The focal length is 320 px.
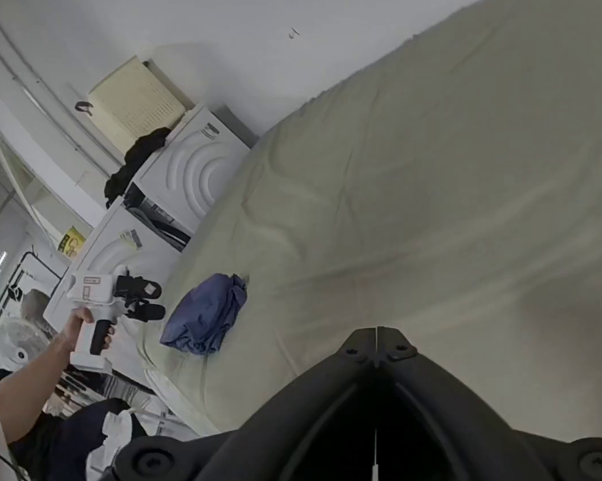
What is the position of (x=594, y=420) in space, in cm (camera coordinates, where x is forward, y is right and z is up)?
(13.0, 17.6, -12.9)

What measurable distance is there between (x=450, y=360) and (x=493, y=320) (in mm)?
50

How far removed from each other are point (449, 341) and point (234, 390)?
13.03 inches

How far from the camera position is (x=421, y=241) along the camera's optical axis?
34.8 centimetres

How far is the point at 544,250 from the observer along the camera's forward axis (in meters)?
0.220

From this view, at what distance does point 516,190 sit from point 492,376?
189 millimetres

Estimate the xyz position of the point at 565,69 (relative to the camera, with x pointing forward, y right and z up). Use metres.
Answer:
(0.290, 0.348, 0.227)

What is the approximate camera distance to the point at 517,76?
358 mm

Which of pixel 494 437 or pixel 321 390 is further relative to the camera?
pixel 321 390

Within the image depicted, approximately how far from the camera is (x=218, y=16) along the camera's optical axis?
3.217ft

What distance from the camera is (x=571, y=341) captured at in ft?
0.552

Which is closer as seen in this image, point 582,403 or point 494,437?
point 494,437

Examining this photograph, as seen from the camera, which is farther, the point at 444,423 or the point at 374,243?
the point at 374,243

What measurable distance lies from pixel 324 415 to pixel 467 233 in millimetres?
286

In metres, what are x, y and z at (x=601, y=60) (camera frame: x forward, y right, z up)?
(0.243, 0.380, 0.227)

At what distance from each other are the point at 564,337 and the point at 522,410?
0.061m

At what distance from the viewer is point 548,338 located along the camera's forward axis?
0.602 ft

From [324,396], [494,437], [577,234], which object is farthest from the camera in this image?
[577,234]

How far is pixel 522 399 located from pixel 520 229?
0.154 metres

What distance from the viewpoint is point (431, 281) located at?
30.6cm

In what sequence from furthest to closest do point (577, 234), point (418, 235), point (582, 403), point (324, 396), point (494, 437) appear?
1. point (418, 235)
2. point (577, 234)
3. point (582, 403)
4. point (324, 396)
5. point (494, 437)

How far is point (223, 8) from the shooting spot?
94.6cm

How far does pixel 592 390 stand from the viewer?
141mm
